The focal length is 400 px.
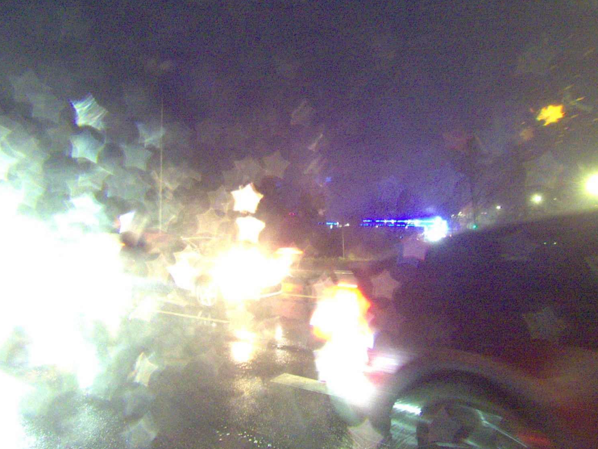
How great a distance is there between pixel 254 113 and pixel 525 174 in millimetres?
39682

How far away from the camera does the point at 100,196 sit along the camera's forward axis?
50.5m

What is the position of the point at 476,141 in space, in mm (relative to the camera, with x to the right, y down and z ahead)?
(13246, -5995, 30991)

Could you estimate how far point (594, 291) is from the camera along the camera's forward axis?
3.20 meters

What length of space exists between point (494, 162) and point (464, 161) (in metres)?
3.33

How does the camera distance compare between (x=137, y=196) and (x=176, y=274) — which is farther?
(x=137, y=196)

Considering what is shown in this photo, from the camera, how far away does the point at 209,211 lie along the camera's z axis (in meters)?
49.2

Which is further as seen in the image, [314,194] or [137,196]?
[137,196]

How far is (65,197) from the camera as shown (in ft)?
201

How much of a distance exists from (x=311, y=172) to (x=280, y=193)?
4.53 metres

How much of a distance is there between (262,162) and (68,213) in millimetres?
31817

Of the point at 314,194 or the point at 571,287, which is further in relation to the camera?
the point at 314,194

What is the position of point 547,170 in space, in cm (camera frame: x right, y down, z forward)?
(2069, -436, 3510)

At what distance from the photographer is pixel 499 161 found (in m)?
29.7

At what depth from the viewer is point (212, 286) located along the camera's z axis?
7.52 m

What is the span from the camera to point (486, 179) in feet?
95.1

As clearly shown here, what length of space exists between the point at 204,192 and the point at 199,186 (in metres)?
1.51

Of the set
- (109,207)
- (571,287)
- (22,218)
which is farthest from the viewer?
(22,218)

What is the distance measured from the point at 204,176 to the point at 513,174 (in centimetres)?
3373

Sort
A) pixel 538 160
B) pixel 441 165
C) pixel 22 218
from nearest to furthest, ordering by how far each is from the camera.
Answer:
pixel 441 165 < pixel 538 160 < pixel 22 218

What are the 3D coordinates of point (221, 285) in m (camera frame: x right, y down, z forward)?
(-1.46, 1.12, 7.45)

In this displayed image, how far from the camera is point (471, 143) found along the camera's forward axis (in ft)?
103

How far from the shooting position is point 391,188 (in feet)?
205
